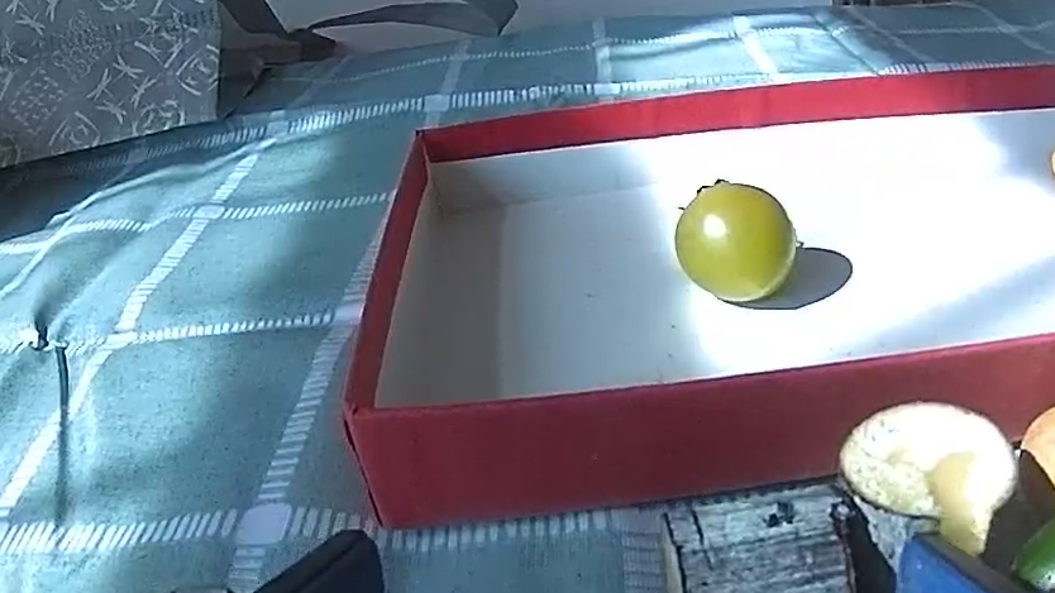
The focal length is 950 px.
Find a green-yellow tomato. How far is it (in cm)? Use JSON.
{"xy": [733, 243], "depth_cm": 26.7}
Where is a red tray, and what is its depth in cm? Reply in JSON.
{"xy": [929, 386], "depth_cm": 20.0}
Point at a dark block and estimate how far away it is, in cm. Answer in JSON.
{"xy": [762, 584], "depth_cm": 15.2}
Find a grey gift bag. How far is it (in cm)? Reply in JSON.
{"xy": [43, 44], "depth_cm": 45.6}
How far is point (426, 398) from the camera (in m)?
0.25
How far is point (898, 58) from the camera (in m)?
0.51
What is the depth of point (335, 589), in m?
0.12
